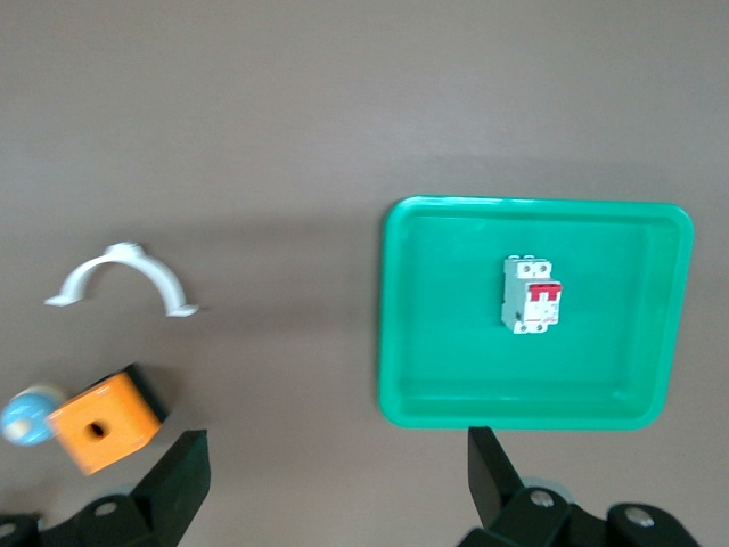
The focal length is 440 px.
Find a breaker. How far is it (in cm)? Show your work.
Location: (532, 295)
Edges: (530, 332), (533, 256)
Size in the image = sqrt((533 - 530)^2 + (332 - 256)^2) = 76 px
Physical size ≈ 8.0 cm
Distance = focal length * physical size / size in the image = 440 * 8.0 / 76 = 46.3 cm
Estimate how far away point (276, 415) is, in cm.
52.9
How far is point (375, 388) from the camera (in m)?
0.53
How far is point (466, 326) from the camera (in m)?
0.51
